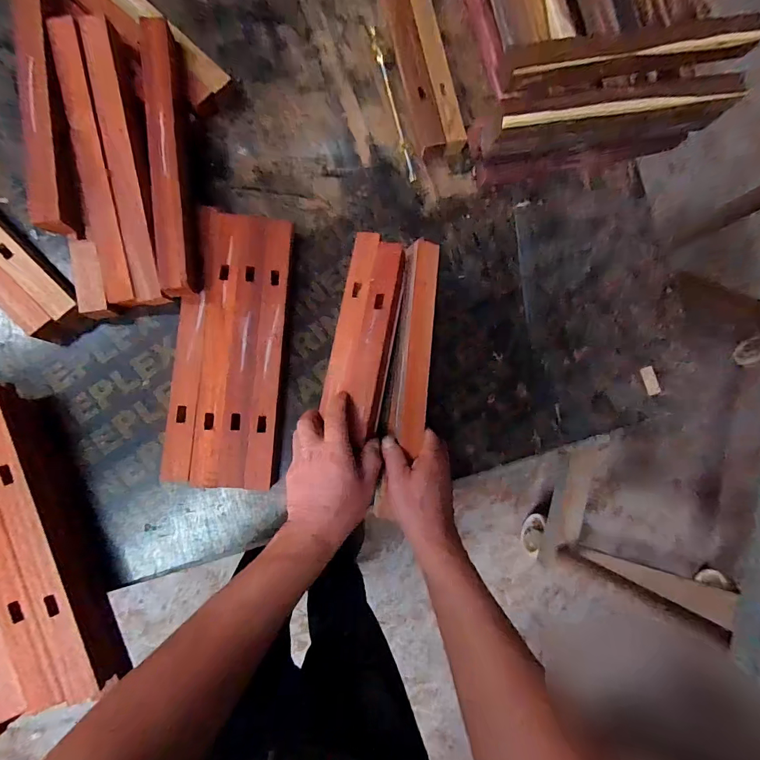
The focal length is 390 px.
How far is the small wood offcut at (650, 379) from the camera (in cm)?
56.3
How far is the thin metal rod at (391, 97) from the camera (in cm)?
54.6
